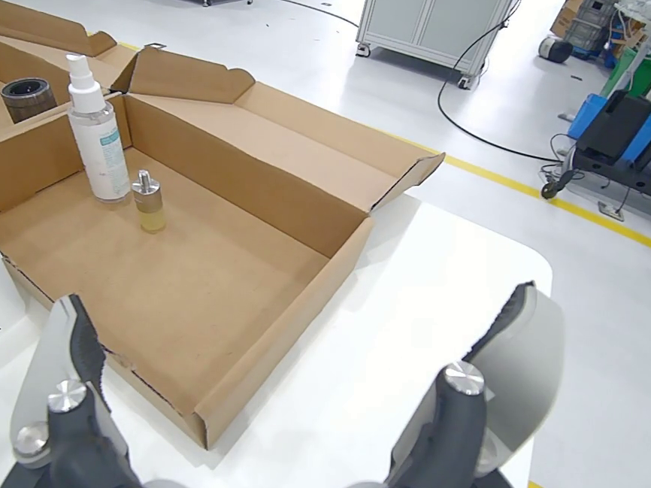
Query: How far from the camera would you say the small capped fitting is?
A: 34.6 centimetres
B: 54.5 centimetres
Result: A
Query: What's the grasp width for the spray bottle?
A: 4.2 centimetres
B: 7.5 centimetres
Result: A
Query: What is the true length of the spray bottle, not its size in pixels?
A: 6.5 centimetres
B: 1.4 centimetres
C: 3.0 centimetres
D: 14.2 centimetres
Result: D
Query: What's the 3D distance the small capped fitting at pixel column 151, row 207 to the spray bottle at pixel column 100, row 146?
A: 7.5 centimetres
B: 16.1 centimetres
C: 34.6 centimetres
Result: A
